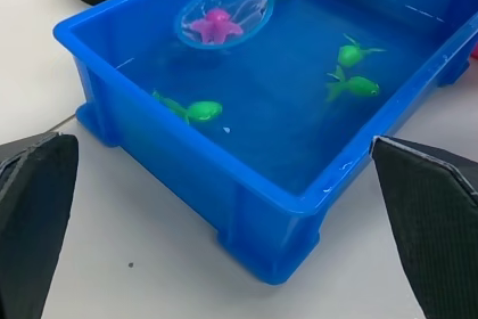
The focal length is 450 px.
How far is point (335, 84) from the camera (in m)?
0.335
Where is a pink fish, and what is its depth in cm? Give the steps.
Pixel: (217, 26)
Edges: (201, 38), (230, 19)
Size in the image = sqrt((230 - 201)**2 + (38 - 19)**2) = 35 px
Actual size ~ 2.6 cm
Distance = focal length * actual size / size in the image = 450 * 2.6 / 35 = 33.4 cm
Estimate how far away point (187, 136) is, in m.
0.210
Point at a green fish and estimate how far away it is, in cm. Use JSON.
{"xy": [356, 84], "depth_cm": 33.3}
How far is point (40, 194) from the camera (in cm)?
7.5
